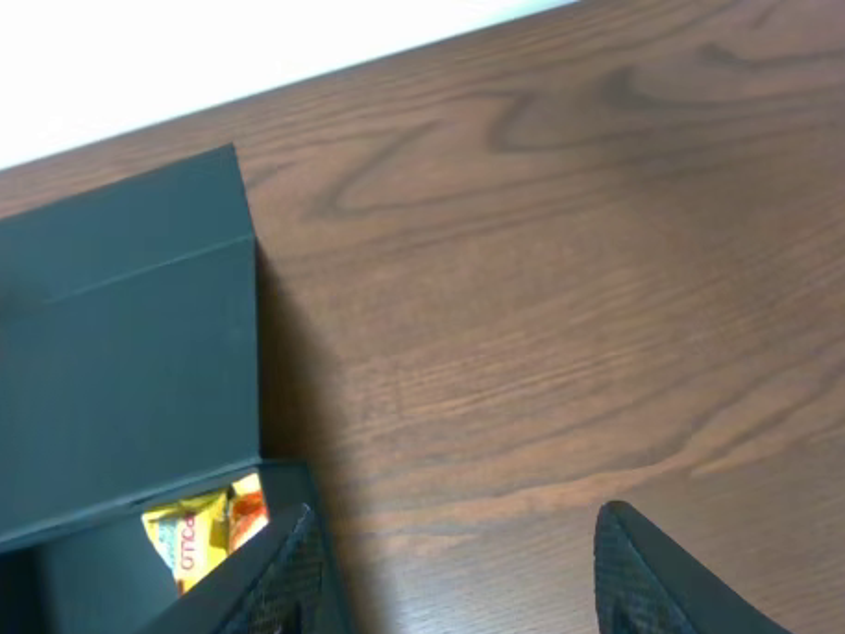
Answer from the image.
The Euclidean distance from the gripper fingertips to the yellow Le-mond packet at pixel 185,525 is 32.5cm.
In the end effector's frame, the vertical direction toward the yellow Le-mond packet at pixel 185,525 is down.
